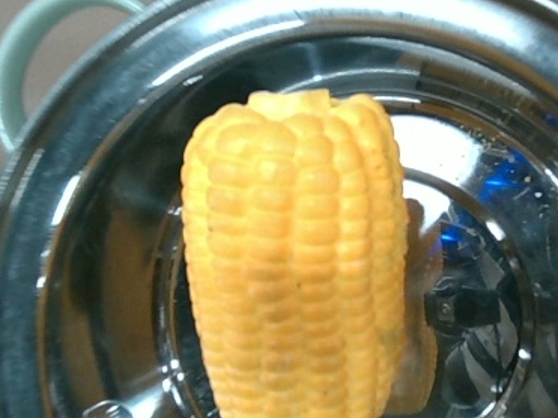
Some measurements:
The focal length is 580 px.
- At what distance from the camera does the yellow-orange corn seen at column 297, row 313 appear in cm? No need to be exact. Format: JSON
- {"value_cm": 12}
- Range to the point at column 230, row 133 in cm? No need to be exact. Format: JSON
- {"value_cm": 11}
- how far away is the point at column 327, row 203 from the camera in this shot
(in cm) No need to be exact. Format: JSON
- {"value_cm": 11}
